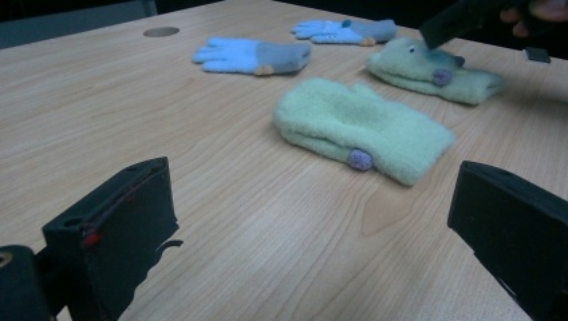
what depth is the spot at pixel 248,163 at
(in cm) Tell me briefly.
=> Estimated at 19 centimetres.
Of the spot at pixel 403,190 and the spot at pixel 40,35, which has the smaller depth? Answer in a sentence.
=> I'd say the spot at pixel 403,190.
Does the spot at pixel 86,44 lie farther from the camera than the spot at pixel 225,171? Reply YES or NO.
=> YES
Where along the depth axis is the spot at pixel 48,126, counting from the camera, in cm? Tell me briefly.
=> 23 centimetres from the camera.
